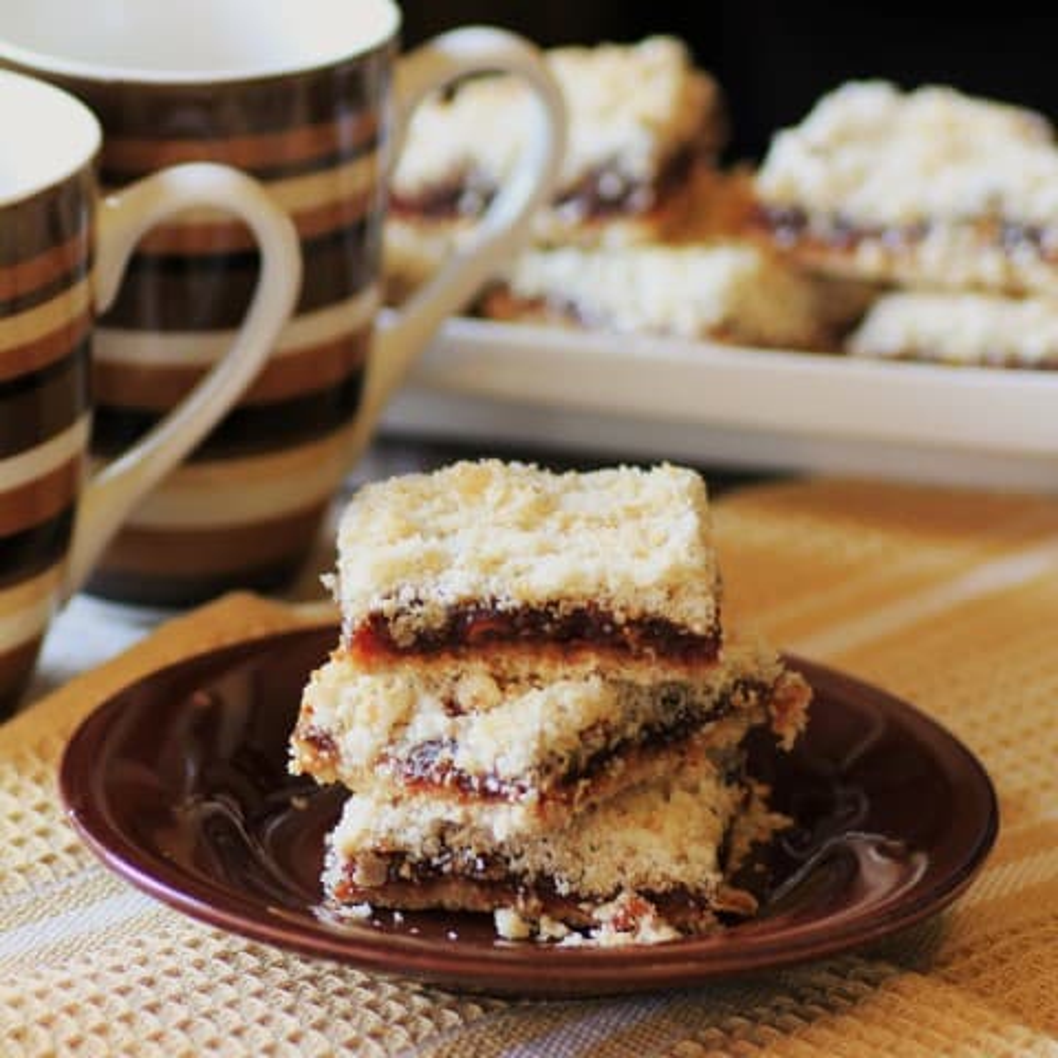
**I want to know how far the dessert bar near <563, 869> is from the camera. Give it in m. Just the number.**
0.557

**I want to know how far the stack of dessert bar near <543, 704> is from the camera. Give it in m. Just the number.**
0.551

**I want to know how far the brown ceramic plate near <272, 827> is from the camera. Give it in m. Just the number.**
0.589

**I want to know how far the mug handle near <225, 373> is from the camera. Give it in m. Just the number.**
0.659

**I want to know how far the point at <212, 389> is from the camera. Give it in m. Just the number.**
0.659

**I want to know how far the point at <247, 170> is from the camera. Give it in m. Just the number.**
0.659

